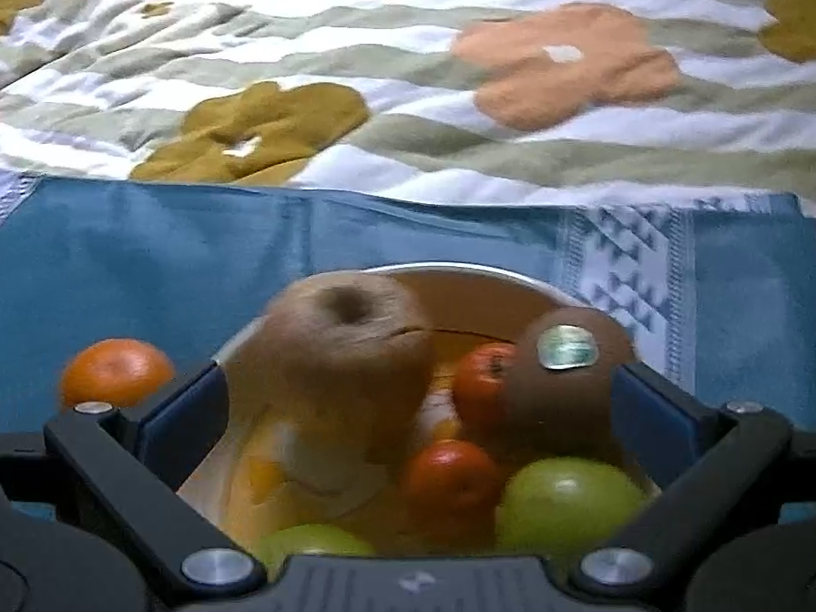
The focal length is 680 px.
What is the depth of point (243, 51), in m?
1.01
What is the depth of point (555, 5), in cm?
94.9
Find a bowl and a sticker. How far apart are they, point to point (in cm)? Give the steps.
Bowl: at (502, 274), depth ≈ 30.7 cm
Sticker: at (568, 346), depth ≈ 24.0 cm
Offset across the image ≈ 2.6 cm
Depth offset = 30.7 - 24.0 = 6.7 cm
Total distance = sqrt(offset across the image^2 + depth offset^2) = sqrt(2.6^2 + 6.7^2) = 7.2 cm
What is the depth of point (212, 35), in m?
1.07
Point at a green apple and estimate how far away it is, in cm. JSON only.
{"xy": [570, 502], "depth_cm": 20.5}
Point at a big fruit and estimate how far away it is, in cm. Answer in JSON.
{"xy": [351, 347], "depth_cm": 25.1}
